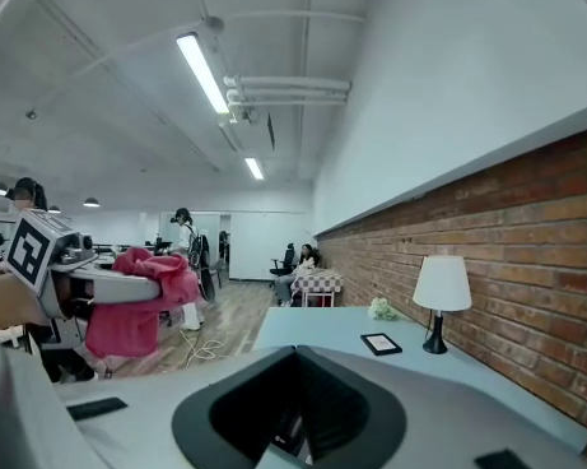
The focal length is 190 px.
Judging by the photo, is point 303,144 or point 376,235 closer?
point 376,235

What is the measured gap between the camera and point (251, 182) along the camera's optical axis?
5.11 metres

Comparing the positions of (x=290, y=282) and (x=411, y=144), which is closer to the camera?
(x=411, y=144)

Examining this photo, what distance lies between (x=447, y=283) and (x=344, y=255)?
1.84 meters

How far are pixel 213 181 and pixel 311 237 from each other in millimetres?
3117

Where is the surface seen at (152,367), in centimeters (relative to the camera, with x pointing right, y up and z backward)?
(-129.9, -118.1, -128.1)

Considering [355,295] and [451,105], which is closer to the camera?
[451,105]

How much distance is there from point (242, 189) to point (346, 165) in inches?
150.01

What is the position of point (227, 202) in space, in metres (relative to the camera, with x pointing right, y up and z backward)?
(-1.805, 0.896, -5.075)

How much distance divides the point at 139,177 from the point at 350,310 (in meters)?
6.58

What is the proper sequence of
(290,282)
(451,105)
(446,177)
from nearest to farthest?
1. (451,105)
2. (446,177)
3. (290,282)

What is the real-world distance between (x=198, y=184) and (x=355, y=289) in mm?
4994

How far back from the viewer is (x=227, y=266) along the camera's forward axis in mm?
5325

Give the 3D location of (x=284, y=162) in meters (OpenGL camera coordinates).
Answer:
(-0.213, 1.688, -4.360)

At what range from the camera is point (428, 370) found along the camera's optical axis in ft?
1.45

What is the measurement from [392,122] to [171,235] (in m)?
5.88

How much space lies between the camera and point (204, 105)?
2.60m

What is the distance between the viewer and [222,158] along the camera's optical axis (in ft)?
14.66

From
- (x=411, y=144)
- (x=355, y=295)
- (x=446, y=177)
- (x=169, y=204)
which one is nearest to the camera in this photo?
(x=446, y=177)

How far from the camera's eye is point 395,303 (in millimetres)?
1067

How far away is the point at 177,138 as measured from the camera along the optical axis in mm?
3418

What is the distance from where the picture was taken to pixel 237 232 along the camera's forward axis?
5.13 metres

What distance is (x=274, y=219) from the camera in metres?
5.13
